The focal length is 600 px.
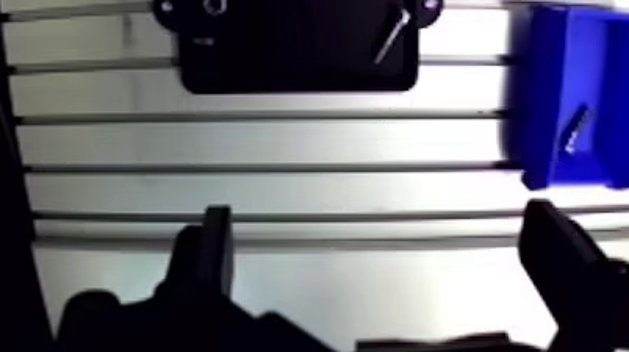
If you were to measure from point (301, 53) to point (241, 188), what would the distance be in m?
0.137

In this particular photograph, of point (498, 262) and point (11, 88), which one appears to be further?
point (498, 262)

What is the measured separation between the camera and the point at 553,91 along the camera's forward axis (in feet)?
1.524

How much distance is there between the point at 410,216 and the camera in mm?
569

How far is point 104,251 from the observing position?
0.562 meters

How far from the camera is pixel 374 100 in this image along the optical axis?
0.525 m

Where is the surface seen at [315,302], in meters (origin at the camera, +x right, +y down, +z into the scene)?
(0.001, 0.126, 0.590)

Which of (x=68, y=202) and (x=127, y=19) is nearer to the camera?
(x=127, y=19)

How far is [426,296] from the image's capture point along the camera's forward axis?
1.934ft

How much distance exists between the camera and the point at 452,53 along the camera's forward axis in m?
0.511

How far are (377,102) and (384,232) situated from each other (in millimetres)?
128

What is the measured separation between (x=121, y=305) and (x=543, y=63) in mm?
448

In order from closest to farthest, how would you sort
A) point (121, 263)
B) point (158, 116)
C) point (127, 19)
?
point (127, 19) < point (158, 116) < point (121, 263)

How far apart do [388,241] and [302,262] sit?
0.278 feet

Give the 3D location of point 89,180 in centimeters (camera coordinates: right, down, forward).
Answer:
(-21.3, 0.6, 54.5)

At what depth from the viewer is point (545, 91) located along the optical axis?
48.1 cm

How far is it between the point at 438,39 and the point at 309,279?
256mm

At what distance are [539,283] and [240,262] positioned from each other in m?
0.434

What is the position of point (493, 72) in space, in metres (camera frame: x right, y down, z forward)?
(0.161, -0.091, 0.516)

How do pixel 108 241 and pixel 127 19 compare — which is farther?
pixel 108 241

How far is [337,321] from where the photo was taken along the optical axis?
59.9 cm

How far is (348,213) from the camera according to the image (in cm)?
56.4

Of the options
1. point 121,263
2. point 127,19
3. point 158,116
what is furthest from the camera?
point 121,263
